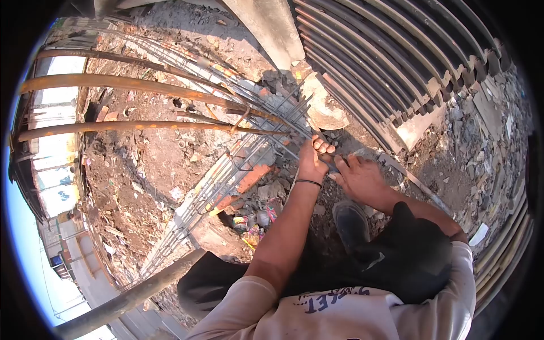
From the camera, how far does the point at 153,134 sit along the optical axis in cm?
78.1

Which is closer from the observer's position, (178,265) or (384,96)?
(384,96)

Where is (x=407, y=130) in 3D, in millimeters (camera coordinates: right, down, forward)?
(379, -126, 380)

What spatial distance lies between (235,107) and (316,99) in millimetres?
445

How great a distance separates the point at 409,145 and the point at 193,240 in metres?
1.03

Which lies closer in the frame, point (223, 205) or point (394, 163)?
point (394, 163)

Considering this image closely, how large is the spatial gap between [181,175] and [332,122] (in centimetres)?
75.4

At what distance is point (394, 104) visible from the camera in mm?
272

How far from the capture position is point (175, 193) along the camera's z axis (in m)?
0.86

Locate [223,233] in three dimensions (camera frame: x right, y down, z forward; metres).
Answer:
(-0.242, 0.279, 0.765)

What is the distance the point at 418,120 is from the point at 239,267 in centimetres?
66.6

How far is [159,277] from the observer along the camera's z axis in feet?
1.73

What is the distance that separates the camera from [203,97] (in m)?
0.17

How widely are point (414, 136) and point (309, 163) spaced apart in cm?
33.6

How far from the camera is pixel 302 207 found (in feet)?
1.23

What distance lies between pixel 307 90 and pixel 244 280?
23.62 inches

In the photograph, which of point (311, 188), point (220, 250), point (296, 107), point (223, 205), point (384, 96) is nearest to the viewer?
point (384, 96)

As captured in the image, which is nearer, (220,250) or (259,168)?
(259,168)

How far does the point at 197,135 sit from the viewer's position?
2.570ft

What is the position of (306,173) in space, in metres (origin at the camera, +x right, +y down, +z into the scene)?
(0.076, -0.003, 0.406)

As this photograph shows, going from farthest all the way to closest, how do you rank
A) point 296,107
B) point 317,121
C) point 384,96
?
1. point 317,121
2. point 296,107
3. point 384,96

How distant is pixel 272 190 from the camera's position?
0.70 meters

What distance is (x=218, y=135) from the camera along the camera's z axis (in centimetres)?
77.2
